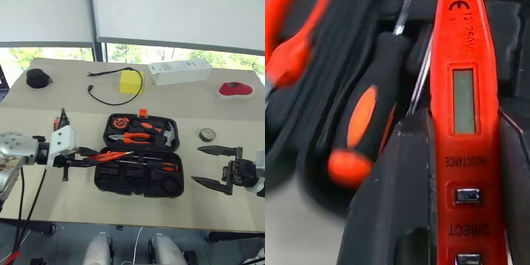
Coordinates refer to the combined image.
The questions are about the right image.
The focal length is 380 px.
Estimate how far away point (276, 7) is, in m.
0.229
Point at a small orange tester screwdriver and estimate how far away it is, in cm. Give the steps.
Location: (463, 101)
Endpoints: (430, 88), (496, 85)
Apparent size = √((496 - 430)² + (88 - 85)²) = 66 px
Real size ≈ 1.6 cm
Distance from the camera = focal length × real size / apparent size = 380 × 1.6 / 66 = 9.2 cm
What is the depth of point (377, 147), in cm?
17.5
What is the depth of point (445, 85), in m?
0.092
